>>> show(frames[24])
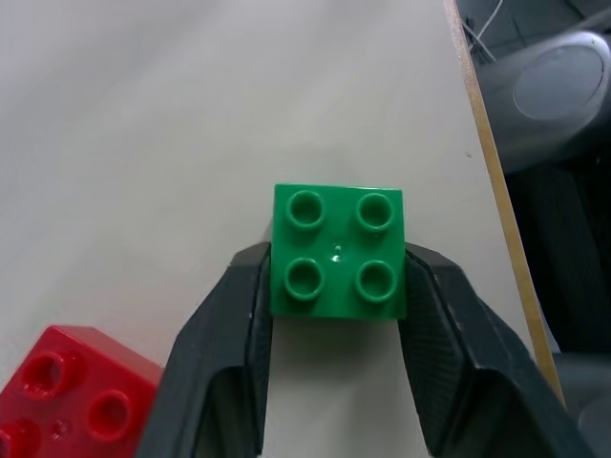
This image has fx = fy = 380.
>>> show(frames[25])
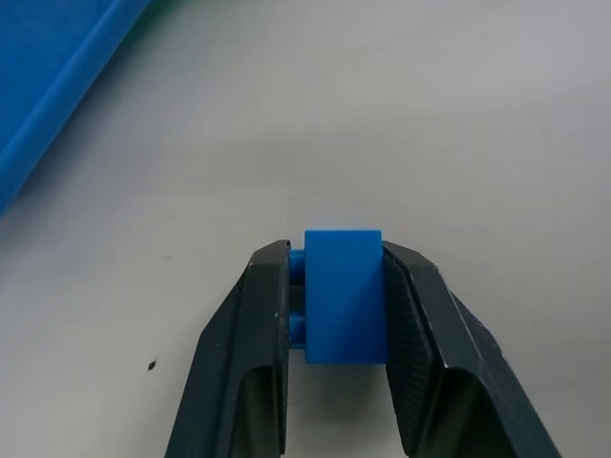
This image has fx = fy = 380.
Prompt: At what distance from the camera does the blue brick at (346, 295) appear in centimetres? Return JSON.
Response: {"estimate_cm": 8.3}

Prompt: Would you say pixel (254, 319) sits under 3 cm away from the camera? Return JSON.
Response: {"estimate": false}

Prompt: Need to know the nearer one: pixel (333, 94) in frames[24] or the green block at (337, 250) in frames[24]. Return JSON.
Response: {"estimate": "green block at (337, 250) in frames[24]"}

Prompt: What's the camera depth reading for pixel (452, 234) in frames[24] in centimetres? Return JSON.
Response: {"estimate_cm": 10.5}

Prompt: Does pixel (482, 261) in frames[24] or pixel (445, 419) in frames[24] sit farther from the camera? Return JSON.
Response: {"estimate": "pixel (482, 261) in frames[24]"}

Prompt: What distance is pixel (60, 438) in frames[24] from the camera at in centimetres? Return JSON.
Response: {"estimate_cm": 8.2}

